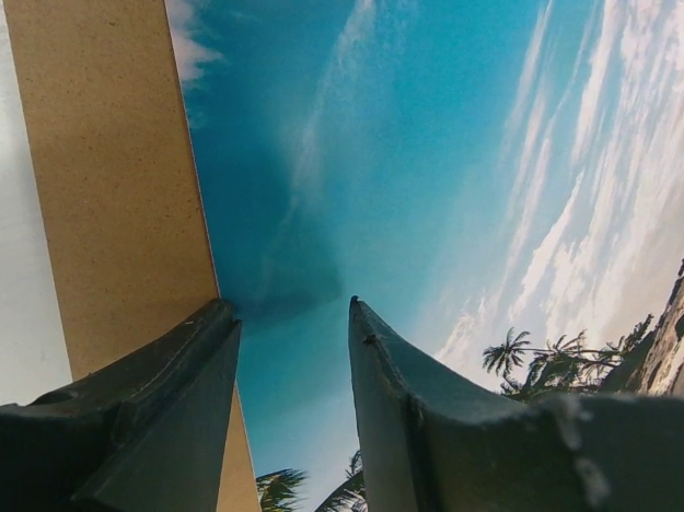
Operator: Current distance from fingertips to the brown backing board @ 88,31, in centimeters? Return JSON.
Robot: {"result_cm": 9.2}
